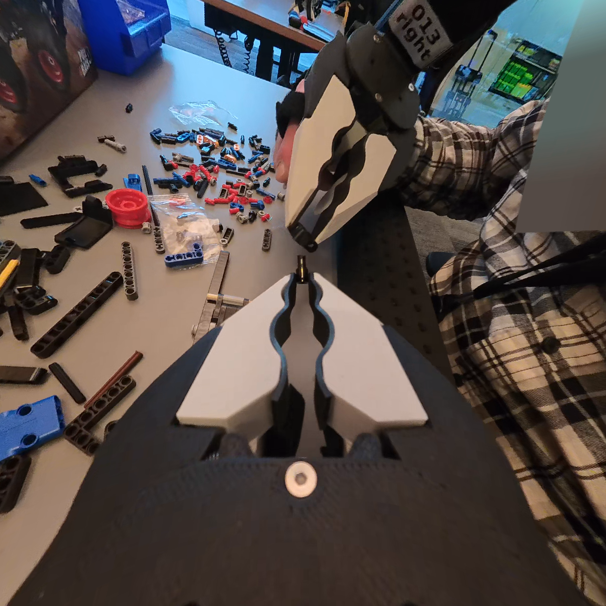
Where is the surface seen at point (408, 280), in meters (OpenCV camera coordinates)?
(0.108, -0.023, 0.261)

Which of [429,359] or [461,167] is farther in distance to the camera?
[461,167]

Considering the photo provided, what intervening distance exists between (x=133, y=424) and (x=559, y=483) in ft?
0.780

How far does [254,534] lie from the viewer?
42mm

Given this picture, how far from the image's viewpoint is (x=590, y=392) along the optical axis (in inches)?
6.16

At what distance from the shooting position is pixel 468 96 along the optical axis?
3.454 metres

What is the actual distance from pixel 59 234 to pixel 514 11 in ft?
14.674

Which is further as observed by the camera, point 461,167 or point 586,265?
point 461,167

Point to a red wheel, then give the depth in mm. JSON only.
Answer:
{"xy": [127, 207], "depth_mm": 225}

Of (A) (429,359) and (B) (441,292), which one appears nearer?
(A) (429,359)

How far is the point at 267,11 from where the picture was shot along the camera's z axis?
1253 mm

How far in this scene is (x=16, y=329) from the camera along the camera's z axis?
154 millimetres

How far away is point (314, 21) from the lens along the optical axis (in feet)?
4.514

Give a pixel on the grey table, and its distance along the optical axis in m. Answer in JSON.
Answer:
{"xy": [183, 85], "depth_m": 0.423}

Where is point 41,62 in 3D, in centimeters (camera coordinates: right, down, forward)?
(-26.6, -24.5, 25.8)

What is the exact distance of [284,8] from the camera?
1.440 m

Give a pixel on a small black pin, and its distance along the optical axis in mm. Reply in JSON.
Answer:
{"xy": [300, 266], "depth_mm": 148}

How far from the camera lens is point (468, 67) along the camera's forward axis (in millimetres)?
3264

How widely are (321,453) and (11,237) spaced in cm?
27.9

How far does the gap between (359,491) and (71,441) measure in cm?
16.0
